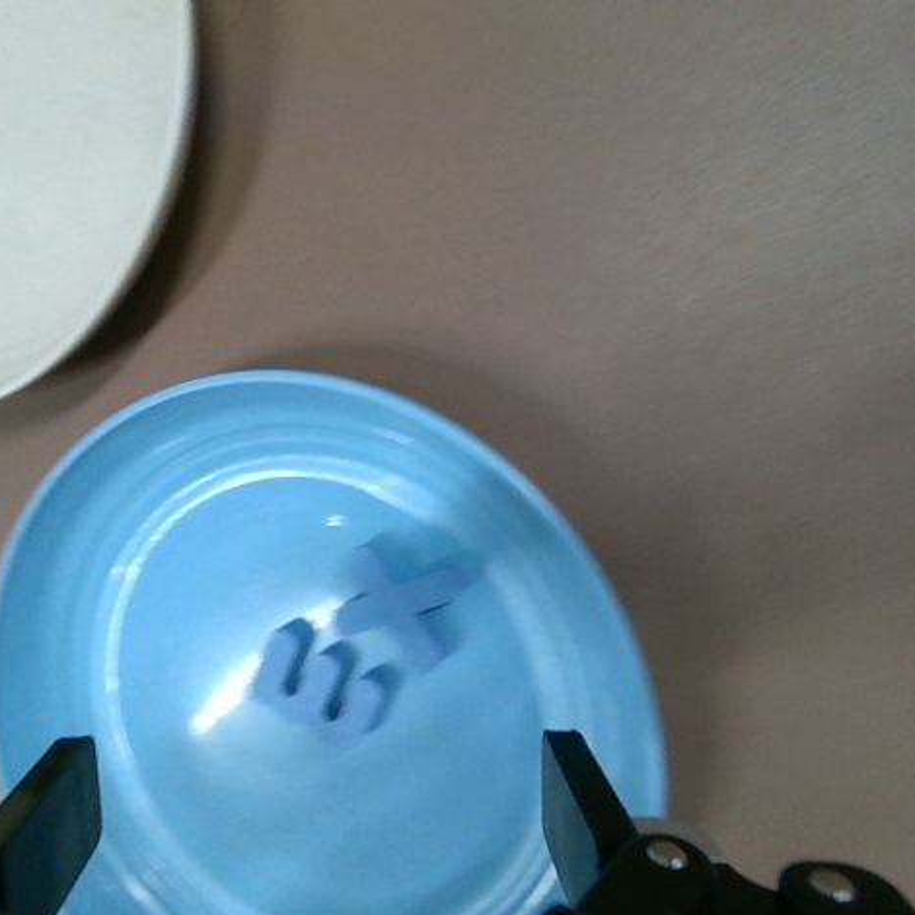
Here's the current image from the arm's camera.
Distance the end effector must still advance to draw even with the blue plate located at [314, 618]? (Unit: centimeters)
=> Close to 5.9 cm.
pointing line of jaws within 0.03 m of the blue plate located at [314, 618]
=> yep
